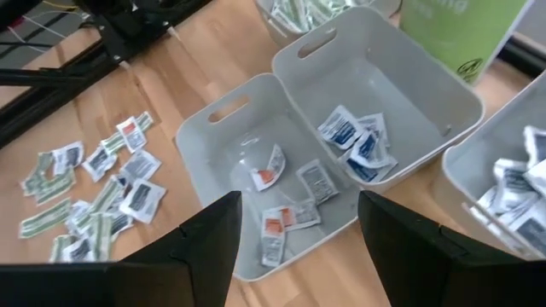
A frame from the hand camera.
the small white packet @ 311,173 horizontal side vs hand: right
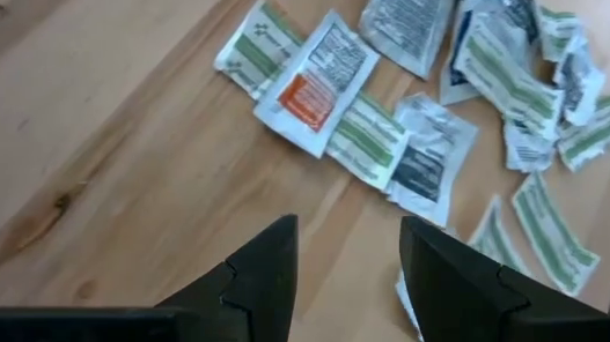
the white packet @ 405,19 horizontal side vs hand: right
